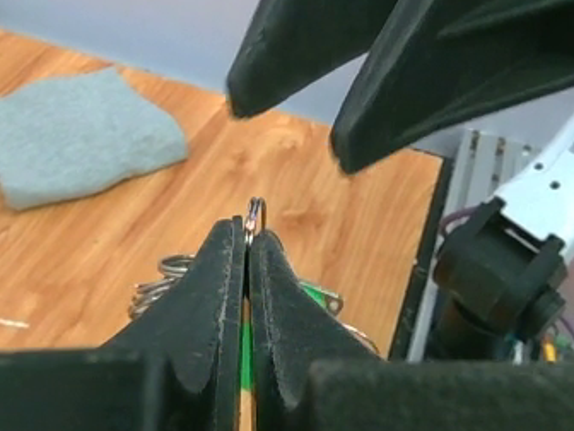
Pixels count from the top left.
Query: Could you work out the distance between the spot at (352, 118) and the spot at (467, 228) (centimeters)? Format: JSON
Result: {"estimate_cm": 36.0}
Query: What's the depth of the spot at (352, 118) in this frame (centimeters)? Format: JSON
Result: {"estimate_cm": 14.1}
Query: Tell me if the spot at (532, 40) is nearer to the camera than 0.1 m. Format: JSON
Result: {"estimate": false}
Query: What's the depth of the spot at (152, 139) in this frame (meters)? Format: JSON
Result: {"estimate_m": 0.691}
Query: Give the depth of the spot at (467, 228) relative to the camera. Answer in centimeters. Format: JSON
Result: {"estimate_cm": 48.2}
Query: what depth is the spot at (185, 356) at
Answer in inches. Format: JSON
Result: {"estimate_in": 3.1}
